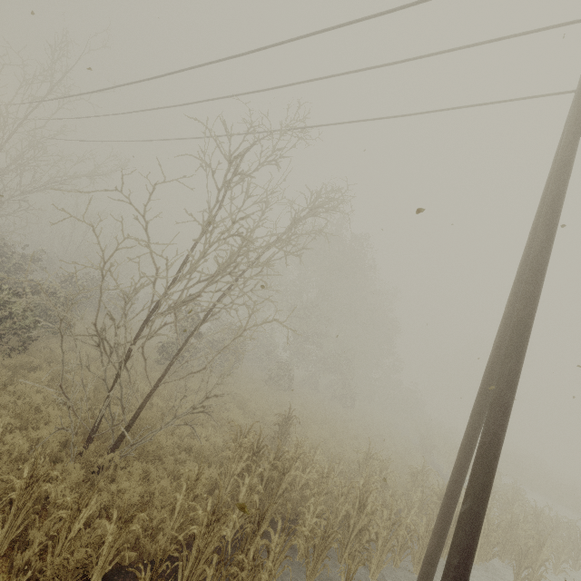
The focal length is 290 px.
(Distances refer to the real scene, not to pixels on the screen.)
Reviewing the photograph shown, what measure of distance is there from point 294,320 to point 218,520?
22556mm

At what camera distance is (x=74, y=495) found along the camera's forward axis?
213 inches

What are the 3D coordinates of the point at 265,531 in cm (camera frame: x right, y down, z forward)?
(-61, 591, 712)

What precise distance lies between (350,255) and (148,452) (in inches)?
984

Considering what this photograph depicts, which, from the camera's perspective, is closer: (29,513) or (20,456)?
(29,513)

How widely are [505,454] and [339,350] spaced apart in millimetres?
19143

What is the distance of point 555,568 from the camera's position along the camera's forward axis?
11.1 m

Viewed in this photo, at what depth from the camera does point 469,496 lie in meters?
3.87

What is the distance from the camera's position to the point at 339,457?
35.3ft

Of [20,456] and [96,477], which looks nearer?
[20,456]

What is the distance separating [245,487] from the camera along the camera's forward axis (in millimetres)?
6402

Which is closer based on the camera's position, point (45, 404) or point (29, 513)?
point (29, 513)

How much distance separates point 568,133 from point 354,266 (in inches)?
971

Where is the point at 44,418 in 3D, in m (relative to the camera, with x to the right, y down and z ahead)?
(-6.19, 3.24, 7.32)

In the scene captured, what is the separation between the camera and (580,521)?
2130cm

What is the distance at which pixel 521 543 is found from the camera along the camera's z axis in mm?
9477

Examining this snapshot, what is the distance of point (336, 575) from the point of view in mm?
6707

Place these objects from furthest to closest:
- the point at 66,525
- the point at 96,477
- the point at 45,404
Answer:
the point at 45,404 > the point at 96,477 > the point at 66,525

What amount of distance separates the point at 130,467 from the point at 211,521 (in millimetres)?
2929

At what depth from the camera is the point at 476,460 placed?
157 inches

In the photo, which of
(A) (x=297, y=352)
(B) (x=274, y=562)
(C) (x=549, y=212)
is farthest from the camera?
(A) (x=297, y=352)

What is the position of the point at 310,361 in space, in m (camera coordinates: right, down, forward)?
(2.16, 7.55, 30.77)
